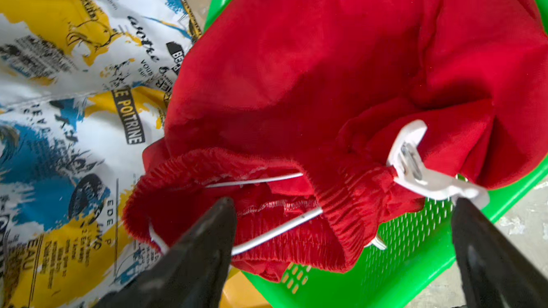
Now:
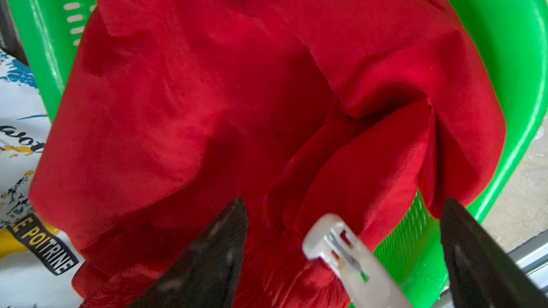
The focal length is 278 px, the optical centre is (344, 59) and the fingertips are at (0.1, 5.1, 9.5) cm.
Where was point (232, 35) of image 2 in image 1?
[355, 7]
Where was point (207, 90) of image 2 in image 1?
[322, 38]
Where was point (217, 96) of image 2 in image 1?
[325, 46]
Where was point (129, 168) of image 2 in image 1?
[242, 75]
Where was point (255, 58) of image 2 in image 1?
[359, 34]
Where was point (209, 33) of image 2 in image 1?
[340, 0]
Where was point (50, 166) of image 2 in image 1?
[198, 49]
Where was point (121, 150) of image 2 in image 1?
[243, 59]
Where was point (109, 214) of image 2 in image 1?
[213, 103]
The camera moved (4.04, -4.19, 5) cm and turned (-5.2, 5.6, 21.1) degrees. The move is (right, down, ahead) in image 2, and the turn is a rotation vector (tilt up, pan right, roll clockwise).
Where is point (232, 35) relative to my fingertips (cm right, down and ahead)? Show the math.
Same point in image 1: (355, 7)
Lens distortion: small
Without the rotation = (355, 7) rotated by (5.2, -5.6, -21.1) degrees = (304, -15)
Shift in x = 304 - 232 = 72 px
Pixels from centre = 304 - 344 = -40 px
Depth = (focal length * move right - pixels from centre * move ahead) / shift = (278 * 4.04 - (-40) * 5) / 72 = (1123.12 - (-200)) / 72 = 1323.12 / 72 = 18.4 cm
Right of the camera = (x - centre x) * depth / focal length = (232 - 344) * 18.4 / 278 = -7.4 cm
Down from the camera = (y - centre y) * depth / focal length = (35 - 59) * 18.4 / 278 = -1.6 cm
From the fingertips = (right, down, depth) - fingertips = (-7.4, -1.6, 18.4) - (0.1, 5.1, 9.5) = (-7.5, -6.7, 8.9) cm
Between the fingers? no
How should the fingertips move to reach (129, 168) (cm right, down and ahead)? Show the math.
Same point in image 1: (242, 75)
Lens distortion: small
Without the rotation = (242, 75) rotated by (5.2, -5.6, -21.1) degrees = (220, 92)
Shift in x = 220 - 129 = 91 px
Pixels from centre = 220 - 344 = -124 px
Depth = (focal length * move right - pixels from centre * move ahead) / shift = (278 * 4.04 - (-124) * 5) / 91 = (1123.12 - (-620)) / 91 = 1743.12 / 91 = 19.2 cm
Right of the camera ≈ -14.9 cm
Down from the camera ≈ 7.0 cm
From the fingertips = (right, down, depth) - fingertips = (-14.9, 7.0, 19.2) - (0.1, 5.1, 9.5) = (-15.0, 1.9, 9.7) cm
Between the fingers? no
